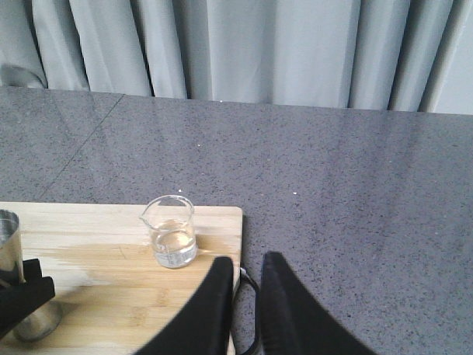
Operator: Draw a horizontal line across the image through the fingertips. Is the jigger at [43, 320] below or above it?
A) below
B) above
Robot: A)
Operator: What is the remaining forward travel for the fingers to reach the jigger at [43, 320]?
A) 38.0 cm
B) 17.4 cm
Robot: B)
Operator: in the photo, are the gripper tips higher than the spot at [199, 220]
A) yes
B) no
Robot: B)
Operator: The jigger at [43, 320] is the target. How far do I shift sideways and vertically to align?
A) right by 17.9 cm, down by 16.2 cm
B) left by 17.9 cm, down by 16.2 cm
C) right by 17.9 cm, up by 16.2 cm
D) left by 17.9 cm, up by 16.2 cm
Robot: B)
